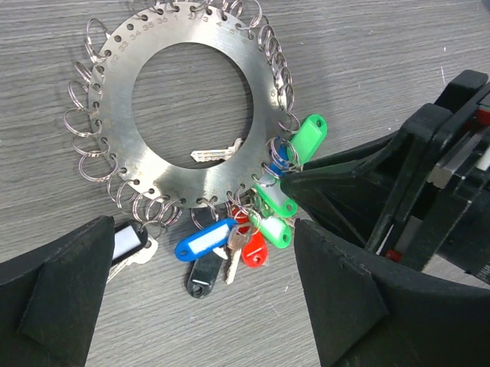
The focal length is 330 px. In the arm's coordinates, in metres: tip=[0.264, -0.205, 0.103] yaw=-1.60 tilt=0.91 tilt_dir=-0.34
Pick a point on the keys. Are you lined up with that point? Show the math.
Keys: pixel (205, 238)
Spot straight below the gripper: (160, 209)
Error right in the picture ≈ 0.028 m
Error up in the picture ≈ -0.020 m
Picture right, in the arm's axes = (cos(yaw), sin(yaw)) = (cos(-1.60), sin(-1.60)) = (-0.029, -1.000)
Picture up, in the arm's axes = (-sin(yaw), cos(yaw)) = (1.000, -0.029)
Move = error right × picture right + error up × picture up = 0.028 × (-0.029, -1.000) + (-0.020) × (1.000, -0.029) = (-0.021, -0.027) m
New position = tip + move = (0.264, -0.205) + (-0.021, -0.027) = (0.243, -0.232) m
Length of the move = √((-0.021)² + (-0.027)²) = 0.034 m
Lined up (within 0.02 m)? 0.034 ≥ 0.02, so no
